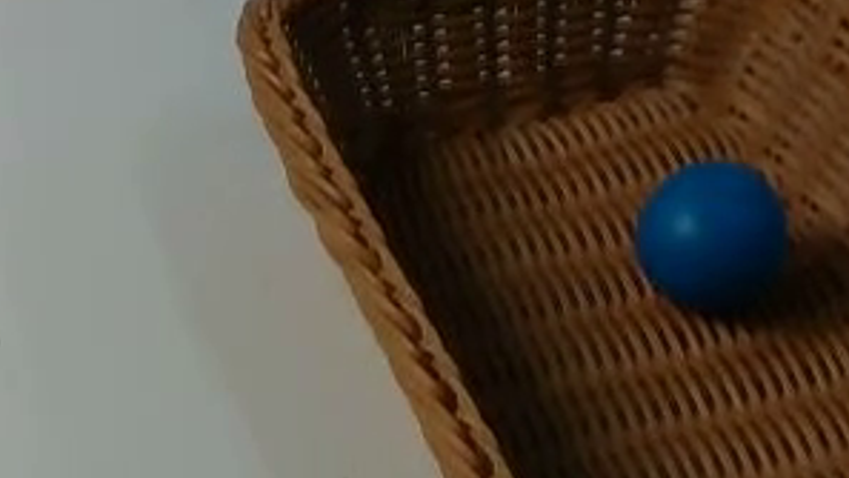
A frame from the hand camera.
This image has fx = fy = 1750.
Give me the width of the ball at (x=710, y=233), please. Answer: Approx. 44mm
Distance between the ball at (x=710, y=233) and the basket at (x=435, y=347) please Answer: Approx. 110mm
